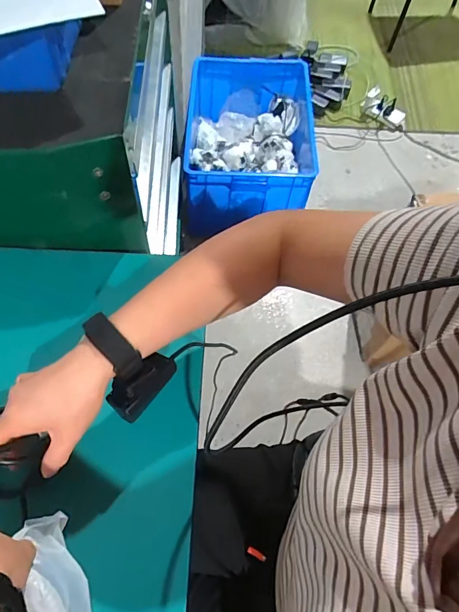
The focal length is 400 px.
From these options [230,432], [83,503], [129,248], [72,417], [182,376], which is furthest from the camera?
[230,432]

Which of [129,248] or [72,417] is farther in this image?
[129,248]

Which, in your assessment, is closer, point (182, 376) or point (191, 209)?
point (182, 376)

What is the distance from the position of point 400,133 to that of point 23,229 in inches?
67.56

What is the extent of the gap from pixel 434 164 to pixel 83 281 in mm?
1658

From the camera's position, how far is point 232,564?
1.664 ft

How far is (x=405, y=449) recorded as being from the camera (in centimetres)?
26.9

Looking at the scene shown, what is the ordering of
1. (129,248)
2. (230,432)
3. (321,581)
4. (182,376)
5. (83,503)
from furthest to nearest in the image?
(230,432) > (129,248) > (182,376) > (83,503) > (321,581)

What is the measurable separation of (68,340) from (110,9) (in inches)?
19.26

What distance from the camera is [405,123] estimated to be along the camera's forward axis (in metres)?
1.811

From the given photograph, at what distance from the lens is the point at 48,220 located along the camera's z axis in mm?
521

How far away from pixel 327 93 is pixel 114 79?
1633mm

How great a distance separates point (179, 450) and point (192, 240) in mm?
1134

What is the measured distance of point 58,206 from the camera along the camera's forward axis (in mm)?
499

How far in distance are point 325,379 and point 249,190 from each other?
2.117 feet

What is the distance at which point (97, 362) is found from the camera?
32.9 centimetres

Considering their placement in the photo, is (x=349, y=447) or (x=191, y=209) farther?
(x=191, y=209)

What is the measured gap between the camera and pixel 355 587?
237 millimetres

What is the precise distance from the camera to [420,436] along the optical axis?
0.263 meters

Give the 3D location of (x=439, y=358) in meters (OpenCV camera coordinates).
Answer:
(0.127, 0.034, 0.257)

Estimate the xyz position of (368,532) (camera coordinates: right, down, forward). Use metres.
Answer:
(0.083, 0.139, 0.244)

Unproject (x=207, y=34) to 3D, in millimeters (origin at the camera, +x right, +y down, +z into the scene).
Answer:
(-127, -1400, 2190)

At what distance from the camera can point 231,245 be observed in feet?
1.220
